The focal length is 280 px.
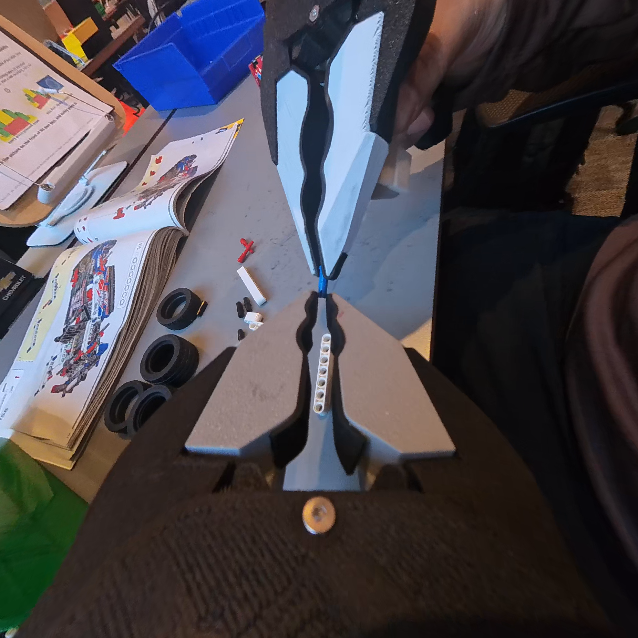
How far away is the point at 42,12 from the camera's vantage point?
1417mm

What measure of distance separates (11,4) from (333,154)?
2.32 meters

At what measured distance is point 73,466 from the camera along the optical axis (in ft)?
0.79

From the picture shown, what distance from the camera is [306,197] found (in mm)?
143

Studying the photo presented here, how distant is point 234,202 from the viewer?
0.35 meters

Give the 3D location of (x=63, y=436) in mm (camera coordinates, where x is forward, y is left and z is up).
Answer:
(241, 220, -101)

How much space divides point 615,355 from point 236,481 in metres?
0.22

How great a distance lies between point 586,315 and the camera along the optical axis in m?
0.19

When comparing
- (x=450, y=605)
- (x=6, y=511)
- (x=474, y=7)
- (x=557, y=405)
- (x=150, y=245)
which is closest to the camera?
(x=450, y=605)

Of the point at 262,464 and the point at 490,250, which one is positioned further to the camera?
the point at 490,250

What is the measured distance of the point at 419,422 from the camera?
70mm

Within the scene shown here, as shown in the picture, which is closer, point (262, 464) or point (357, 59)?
point (262, 464)

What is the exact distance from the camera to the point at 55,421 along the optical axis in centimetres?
25.6

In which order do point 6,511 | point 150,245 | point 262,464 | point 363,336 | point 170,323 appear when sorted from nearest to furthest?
1. point 262,464
2. point 363,336
3. point 6,511
4. point 170,323
5. point 150,245

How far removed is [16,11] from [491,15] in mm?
2316

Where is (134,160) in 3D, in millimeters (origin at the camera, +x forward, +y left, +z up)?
(585, 383, 332)

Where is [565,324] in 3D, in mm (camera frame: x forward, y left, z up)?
(229, -205, -4)

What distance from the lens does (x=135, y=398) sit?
0.825 ft

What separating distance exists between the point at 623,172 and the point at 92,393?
1.46m

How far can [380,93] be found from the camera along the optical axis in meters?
0.11

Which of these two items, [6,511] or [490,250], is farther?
[490,250]

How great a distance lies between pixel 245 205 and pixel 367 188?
25.5cm

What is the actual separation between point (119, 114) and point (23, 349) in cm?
47.3
